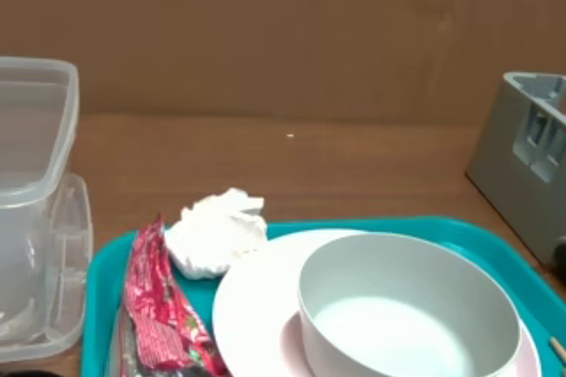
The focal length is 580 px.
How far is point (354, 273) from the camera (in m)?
0.356
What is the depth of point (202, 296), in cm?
36.0
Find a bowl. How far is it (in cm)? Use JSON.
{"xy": [409, 315], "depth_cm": 36.1}
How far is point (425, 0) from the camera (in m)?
0.599
